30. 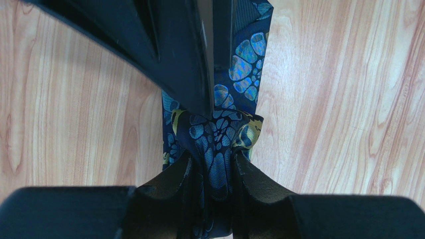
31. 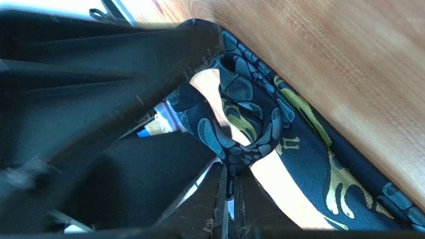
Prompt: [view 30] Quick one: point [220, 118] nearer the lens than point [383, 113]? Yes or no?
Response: Yes.

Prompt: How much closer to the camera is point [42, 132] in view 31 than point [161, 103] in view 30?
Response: 5.9 cm.

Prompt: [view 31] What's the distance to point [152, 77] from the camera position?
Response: 11.9 cm.

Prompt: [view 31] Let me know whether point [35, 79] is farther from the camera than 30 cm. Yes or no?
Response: No.

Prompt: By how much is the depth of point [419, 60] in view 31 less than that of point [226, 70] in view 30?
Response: 8.4 cm.

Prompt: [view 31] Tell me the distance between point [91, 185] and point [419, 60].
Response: 16.3 cm.

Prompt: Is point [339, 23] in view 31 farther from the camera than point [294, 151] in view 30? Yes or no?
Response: No.

